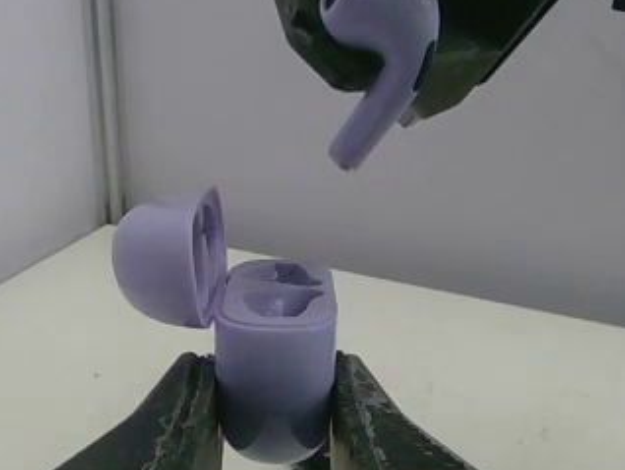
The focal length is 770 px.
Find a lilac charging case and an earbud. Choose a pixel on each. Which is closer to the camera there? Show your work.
Lilac charging case: at (268, 311), depth ≈ 12.5 cm
Earbud: at (378, 4), depth ≈ 10.1 cm
Compare the depths: 10.1 < 12.5
Closer: earbud
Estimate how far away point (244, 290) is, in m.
0.128
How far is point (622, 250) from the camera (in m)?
0.740
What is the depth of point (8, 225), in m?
0.800
